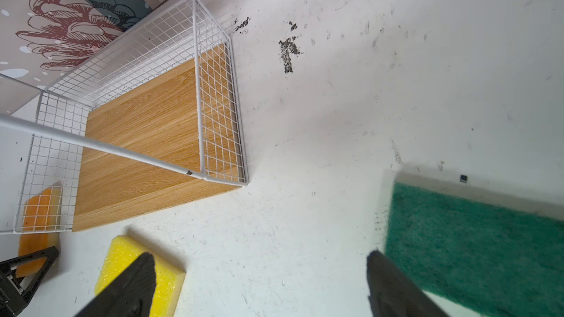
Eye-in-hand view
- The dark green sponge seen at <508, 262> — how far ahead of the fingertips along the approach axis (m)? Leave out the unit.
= 0.036
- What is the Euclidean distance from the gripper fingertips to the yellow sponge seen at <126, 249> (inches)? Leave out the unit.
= 10.8
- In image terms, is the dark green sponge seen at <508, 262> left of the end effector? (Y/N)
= N.
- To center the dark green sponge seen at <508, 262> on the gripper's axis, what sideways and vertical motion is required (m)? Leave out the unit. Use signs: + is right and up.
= 0.163, -0.053
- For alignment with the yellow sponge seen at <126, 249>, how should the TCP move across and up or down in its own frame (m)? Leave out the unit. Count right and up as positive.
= -0.166, -0.170
